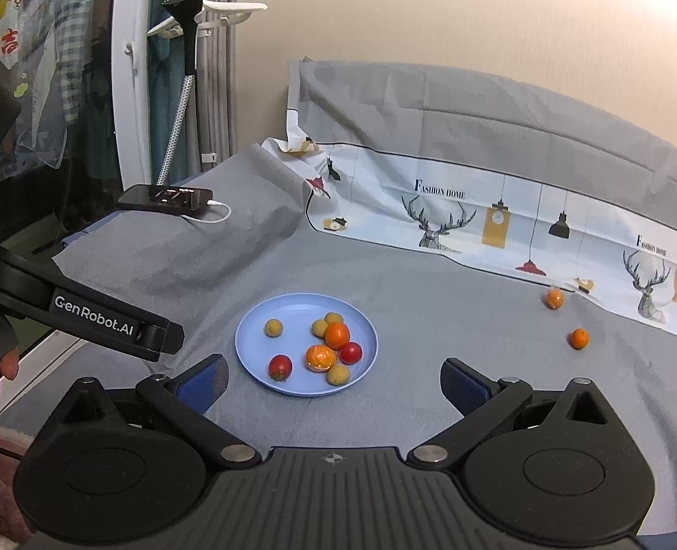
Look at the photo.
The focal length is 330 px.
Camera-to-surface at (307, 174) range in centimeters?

73.2 cm

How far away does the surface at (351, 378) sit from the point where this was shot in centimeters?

40.8 cm

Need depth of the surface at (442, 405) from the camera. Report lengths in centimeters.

38.5 cm

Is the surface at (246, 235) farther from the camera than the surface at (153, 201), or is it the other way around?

the surface at (246, 235)

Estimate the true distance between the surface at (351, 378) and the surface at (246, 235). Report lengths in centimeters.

30.5 cm

